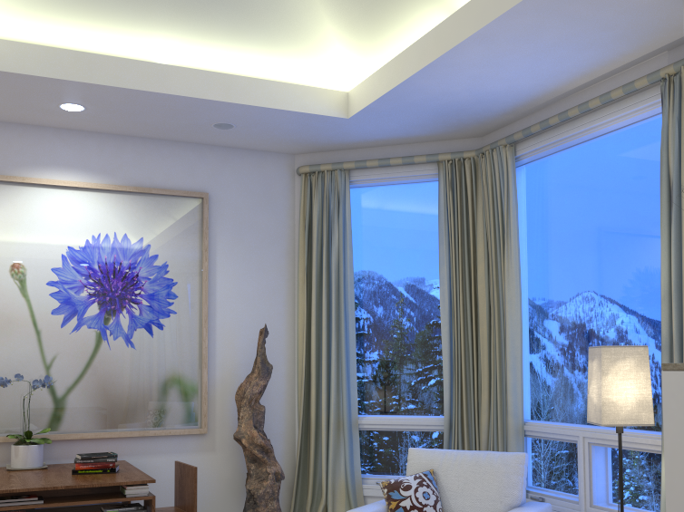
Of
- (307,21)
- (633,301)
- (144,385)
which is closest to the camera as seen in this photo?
(633,301)

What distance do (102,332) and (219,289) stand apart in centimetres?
74

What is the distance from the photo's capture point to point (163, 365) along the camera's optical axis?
15.5 feet

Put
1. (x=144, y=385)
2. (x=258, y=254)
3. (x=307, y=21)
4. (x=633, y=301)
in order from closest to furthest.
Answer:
1. (x=633, y=301)
2. (x=307, y=21)
3. (x=144, y=385)
4. (x=258, y=254)

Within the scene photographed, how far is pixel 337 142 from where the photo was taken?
4.99 m

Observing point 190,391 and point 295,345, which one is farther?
point 295,345

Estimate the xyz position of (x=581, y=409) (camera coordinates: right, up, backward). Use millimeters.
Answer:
(1219, -780, -4025)

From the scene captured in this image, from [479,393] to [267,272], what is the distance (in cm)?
152

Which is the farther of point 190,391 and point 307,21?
point 190,391

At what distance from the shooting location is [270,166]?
17.0ft

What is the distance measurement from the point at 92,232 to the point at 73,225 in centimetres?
11

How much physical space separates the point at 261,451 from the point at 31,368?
1366 mm

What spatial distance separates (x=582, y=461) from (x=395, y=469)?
1292mm

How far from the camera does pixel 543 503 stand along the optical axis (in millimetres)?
3820

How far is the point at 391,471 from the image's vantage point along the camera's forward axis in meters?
4.81

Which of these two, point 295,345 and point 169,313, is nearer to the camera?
point 169,313

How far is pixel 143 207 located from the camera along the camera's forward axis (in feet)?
15.8

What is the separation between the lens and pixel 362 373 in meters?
5.01

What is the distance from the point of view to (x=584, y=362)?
402 cm

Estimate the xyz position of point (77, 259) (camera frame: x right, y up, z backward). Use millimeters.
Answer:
(-1505, -23, -4624)

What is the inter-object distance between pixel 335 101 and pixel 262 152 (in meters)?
0.85

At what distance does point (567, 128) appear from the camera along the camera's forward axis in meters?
4.13

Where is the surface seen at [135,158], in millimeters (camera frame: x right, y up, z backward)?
(-1222, 577, -4846)
